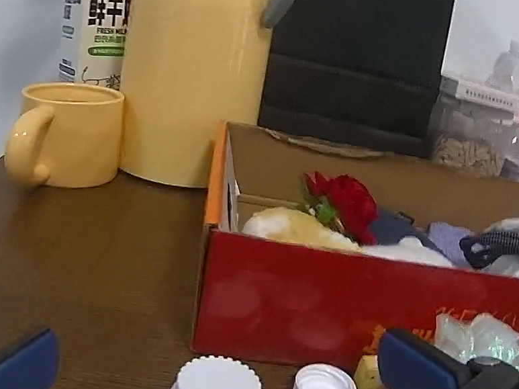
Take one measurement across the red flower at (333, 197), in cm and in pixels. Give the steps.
Physical span ≈ 4.9 cm
Edge pixels: (304, 181), (373, 220)
Apparent span = √((373 - 304)² + (220 - 181)²) = 79 px
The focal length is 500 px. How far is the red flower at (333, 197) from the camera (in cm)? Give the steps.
Depth = focal length × physical span / apparent span = 500 × 4.9 / 79 = 31.0 cm
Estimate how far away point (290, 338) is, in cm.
23.8
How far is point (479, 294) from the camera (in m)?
0.224
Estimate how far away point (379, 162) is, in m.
0.433
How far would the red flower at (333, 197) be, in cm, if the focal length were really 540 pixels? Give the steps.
Depth = focal length × physical span / apparent span = 540 × 4.9 / 79 = 33.5 cm
